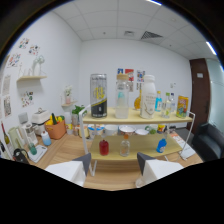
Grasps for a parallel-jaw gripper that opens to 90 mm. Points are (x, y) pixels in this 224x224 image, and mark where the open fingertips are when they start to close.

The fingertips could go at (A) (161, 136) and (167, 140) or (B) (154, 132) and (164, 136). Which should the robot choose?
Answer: A

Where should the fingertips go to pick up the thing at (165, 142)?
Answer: [[157, 136], [169, 142]]

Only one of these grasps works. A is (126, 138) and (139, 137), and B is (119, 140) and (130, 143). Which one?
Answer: B

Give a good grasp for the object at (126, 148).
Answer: [[118, 142], [133, 141]]

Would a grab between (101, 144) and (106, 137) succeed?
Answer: Yes

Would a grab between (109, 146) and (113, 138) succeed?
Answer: No

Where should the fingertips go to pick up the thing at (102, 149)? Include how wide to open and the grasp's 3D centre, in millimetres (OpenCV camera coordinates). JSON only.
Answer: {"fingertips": [[95, 141], [111, 140]], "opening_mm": 62, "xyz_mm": [-33, 111, 331]}

